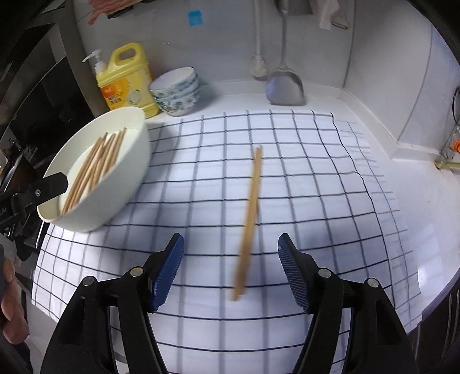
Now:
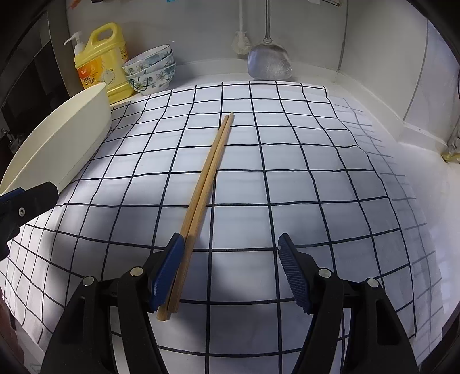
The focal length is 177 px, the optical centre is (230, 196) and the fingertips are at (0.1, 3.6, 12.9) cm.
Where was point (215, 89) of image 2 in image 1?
[242, 118]
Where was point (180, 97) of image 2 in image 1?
[211, 124]
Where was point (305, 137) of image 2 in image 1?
[316, 166]
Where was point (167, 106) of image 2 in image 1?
[201, 133]
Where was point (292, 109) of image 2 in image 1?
[306, 138]
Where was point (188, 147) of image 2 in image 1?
[231, 178]
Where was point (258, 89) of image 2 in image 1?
[278, 118]
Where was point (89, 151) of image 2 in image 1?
[137, 174]
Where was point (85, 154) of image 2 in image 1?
[134, 178]
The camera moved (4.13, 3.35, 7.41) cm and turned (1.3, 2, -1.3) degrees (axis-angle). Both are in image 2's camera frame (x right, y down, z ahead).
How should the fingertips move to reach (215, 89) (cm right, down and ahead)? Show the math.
Same point in image 1: (242, 118)
Lens distortion: too large to triangulate
Estimated depth ≈ 26.3 cm
Right of the camera ≈ -2.7 cm
Down from the camera ≈ -18.3 cm
From the fingertips = (right, down, depth) - fingertips = (-2.7, -18.3, 26.3) - (0.1, 3.6, 12.9) = (-2.8, -21.9, 13.4) cm
Is that point where the fingertips would close? no
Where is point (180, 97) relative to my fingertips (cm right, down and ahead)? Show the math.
Same point in image 1: (211, 124)
Lens distortion: too large to triangulate
Estimated depth ≈ 26.4 cm
Right of the camera ≈ -8.7 cm
Down from the camera ≈ -17.1 cm
From the fingertips = (right, down, depth) - fingertips = (-8.7, -17.1, 26.4) - (0.1, 3.6, 12.9) = (-8.8, -20.7, 13.5) cm
Is that point where the fingertips would close? no
